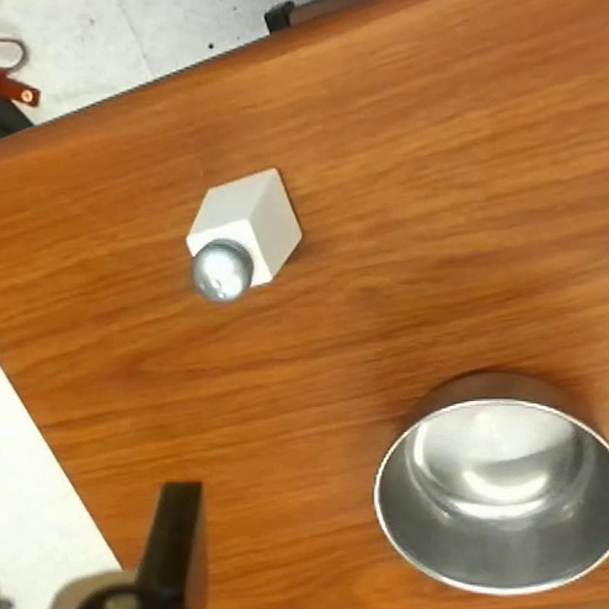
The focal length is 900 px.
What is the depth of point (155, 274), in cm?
45.8
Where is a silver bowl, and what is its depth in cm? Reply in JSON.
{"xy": [503, 482], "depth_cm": 48.2}
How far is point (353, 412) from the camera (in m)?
0.48
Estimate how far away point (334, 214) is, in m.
0.42
